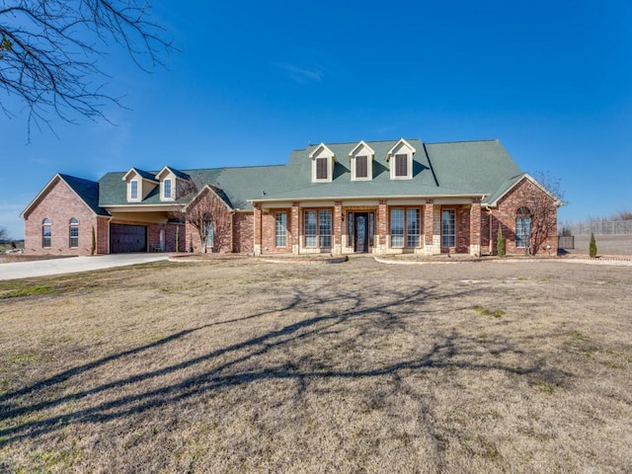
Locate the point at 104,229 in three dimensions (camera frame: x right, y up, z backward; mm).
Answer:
(-15925, 557, -22781)

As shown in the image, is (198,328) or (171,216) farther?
(171,216)

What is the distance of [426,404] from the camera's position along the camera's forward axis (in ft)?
8.21

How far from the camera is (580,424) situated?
2.23m

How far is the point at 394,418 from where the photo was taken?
7.64 ft

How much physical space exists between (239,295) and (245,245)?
1448cm

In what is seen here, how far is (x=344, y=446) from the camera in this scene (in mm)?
2029

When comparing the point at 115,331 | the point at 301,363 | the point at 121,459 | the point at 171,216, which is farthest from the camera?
the point at 171,216

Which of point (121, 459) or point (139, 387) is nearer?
point (121, 459)

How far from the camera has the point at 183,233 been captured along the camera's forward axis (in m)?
26.2

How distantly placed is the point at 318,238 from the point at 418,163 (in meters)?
8.27

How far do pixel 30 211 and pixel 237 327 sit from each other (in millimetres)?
27518

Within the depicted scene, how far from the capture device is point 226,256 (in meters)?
17.3

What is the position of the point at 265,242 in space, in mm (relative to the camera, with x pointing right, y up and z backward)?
(-3333, -356, -19859)

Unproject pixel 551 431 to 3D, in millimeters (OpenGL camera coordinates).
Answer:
(1687, -1390, -2170)

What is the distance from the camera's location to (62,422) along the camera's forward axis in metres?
2.32

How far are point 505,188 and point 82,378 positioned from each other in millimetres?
20413

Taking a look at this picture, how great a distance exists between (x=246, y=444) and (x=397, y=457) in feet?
3.28

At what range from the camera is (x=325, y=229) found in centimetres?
1894

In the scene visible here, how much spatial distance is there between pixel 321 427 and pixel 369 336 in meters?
2.00

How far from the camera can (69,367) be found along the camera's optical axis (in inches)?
126

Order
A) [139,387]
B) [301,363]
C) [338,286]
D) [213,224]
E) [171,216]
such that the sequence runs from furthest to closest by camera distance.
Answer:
1. [171,216]
2. [213,224]
3. [338,286]
4. [301,363]
5. [139,387]

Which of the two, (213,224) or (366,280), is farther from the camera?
(213,224)
